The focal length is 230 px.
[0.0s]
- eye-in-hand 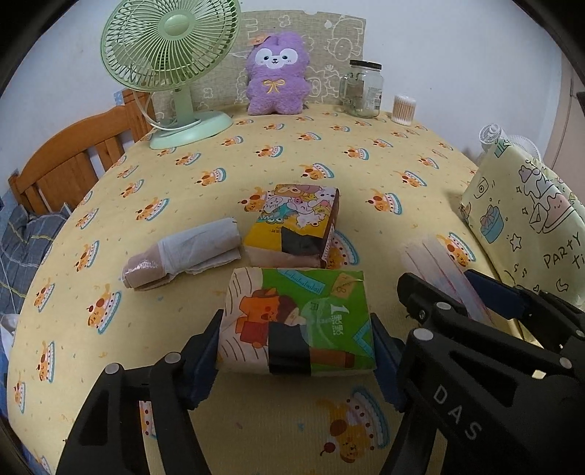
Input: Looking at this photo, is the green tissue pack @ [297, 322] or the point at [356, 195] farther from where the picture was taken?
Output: The point at [356, 195].
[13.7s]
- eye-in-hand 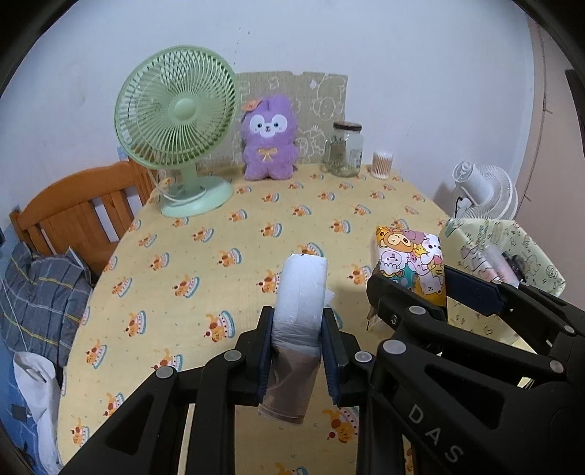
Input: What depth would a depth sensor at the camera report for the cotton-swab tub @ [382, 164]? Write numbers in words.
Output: Fifty-four centimetres.
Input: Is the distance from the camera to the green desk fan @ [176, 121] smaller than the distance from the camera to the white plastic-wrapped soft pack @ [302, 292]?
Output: Nope.
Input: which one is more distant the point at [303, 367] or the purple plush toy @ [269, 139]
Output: The purple plush toy @ [269, 139].
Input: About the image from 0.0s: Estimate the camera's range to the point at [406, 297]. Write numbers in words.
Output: Eleven centimetres.
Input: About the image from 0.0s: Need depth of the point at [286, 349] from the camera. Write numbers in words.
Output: Nine centimetres.
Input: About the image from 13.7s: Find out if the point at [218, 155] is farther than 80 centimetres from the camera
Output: Nope.
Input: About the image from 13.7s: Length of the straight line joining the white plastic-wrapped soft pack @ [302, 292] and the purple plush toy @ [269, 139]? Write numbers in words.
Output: Forty-six centimetres.
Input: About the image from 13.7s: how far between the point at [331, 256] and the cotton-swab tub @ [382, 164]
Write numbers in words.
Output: Thirty-eight centimetres.
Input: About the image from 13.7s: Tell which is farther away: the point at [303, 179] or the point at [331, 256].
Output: The point at [303, 179].
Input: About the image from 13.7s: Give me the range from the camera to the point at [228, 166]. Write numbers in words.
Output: Fifty-nine centimetres.
